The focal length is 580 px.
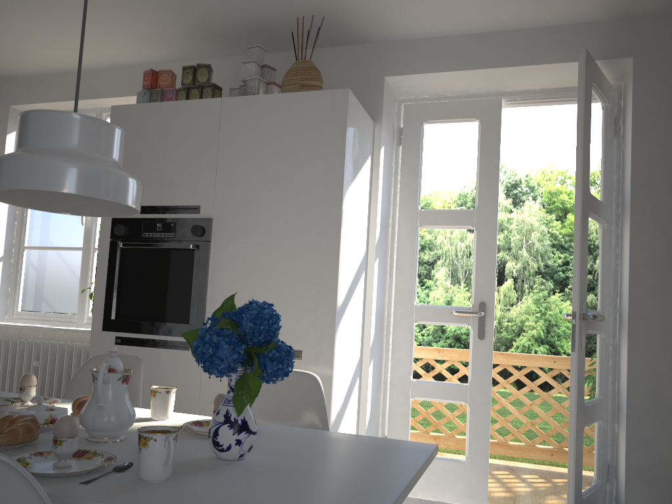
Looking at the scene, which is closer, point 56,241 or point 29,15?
point 29,15

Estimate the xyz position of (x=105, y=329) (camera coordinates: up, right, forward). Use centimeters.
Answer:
(-29, -122, 308)

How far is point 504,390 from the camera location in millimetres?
11671

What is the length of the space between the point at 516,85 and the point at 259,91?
1455mm

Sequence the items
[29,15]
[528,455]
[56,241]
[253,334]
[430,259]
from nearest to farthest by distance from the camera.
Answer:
[253,334] → [29,15] → [56,241] → [528,455] → [430,259]

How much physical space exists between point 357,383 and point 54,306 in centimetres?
235

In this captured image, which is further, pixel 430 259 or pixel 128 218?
pixel 430 259

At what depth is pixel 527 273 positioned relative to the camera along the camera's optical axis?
38.6ft

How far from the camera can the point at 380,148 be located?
10.7ft

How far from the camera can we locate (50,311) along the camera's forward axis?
13.4ft

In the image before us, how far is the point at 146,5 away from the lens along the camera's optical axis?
306 cm

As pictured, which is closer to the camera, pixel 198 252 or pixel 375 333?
pixel 198 252

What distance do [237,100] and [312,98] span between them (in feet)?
1.36

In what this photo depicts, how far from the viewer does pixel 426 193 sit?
40.2ft

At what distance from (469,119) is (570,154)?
9.30 meters

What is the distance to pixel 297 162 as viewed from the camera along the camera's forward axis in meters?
2.84

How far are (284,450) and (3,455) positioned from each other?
756mm

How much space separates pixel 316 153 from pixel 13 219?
264cm

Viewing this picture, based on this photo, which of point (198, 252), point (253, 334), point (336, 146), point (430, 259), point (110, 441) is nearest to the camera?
point (253, 334)

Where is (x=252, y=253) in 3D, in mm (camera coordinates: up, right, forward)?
(104, -413, 2869)

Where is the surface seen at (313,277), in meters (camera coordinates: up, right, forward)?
(-0.02, -0.11, 2.76)

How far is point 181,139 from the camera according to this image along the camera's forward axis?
3.06 meters

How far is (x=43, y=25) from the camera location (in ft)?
11.0
